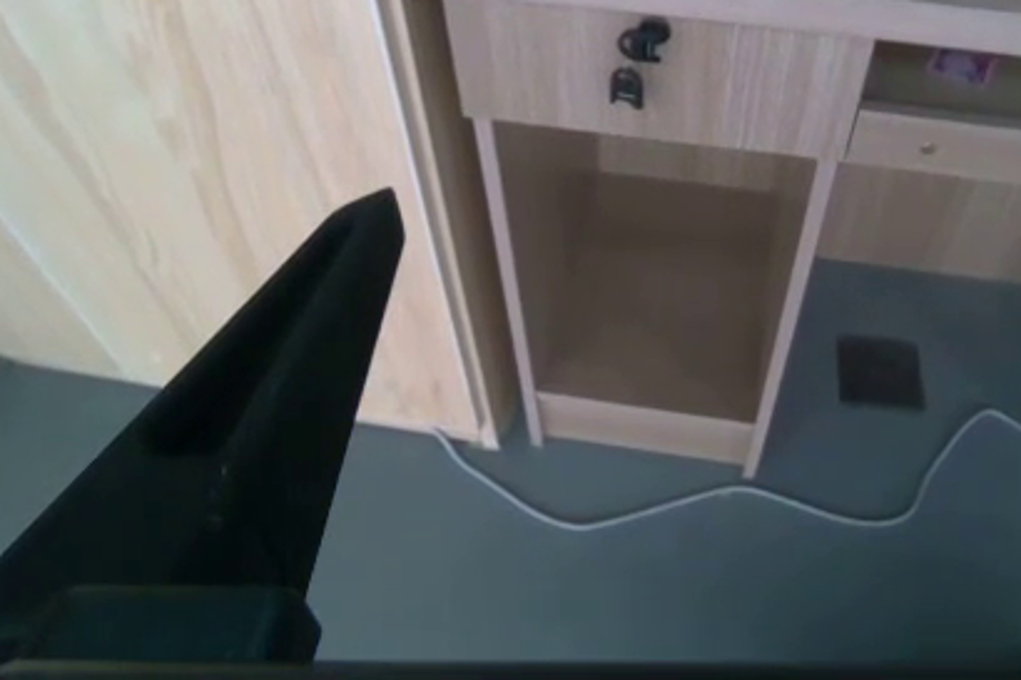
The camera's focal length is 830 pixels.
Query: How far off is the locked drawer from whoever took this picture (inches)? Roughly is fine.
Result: 23
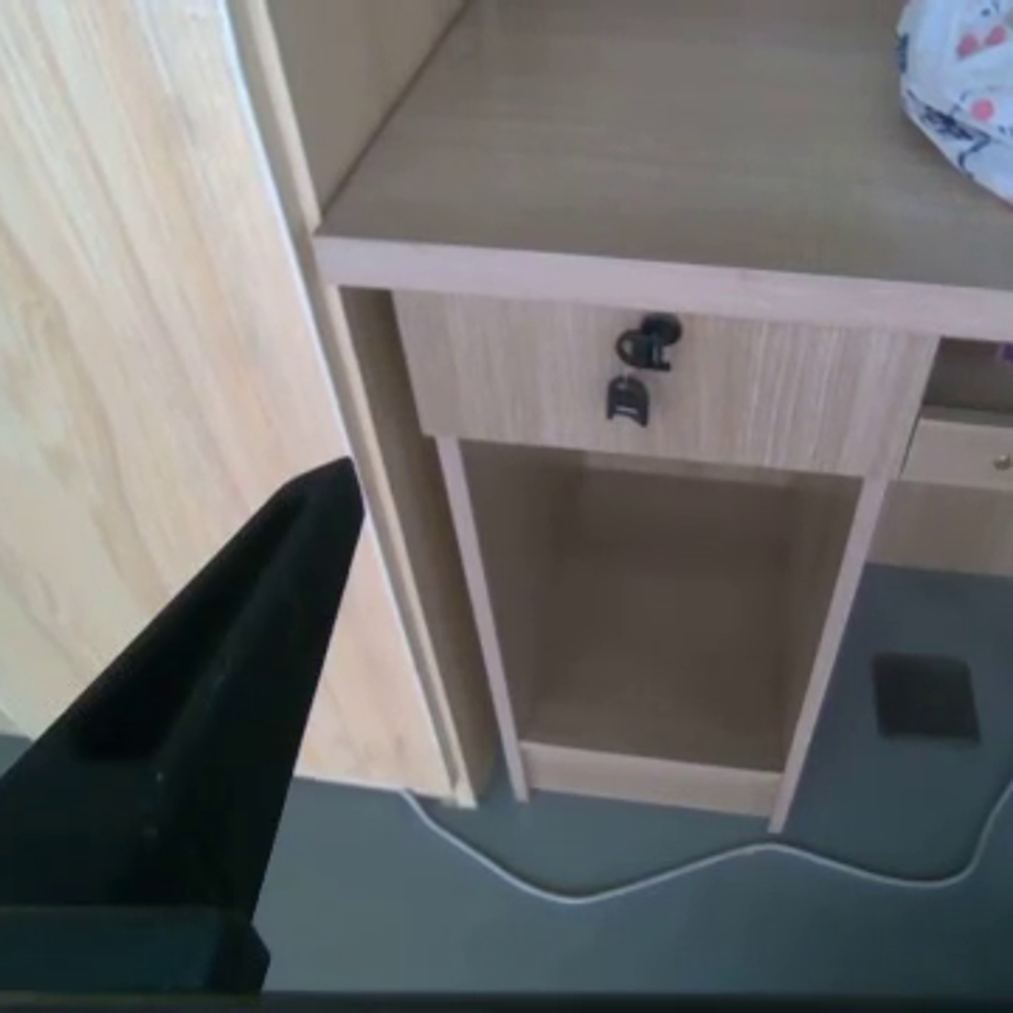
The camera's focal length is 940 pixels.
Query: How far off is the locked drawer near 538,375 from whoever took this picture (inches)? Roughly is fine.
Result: 21
